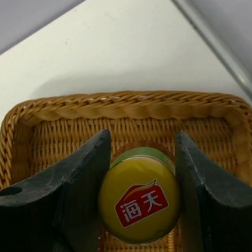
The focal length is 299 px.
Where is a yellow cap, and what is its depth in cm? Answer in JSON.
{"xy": [138, 200], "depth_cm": 11.1}
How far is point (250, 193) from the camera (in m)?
0.075
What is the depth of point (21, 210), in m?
0.054
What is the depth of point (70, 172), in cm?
9.2
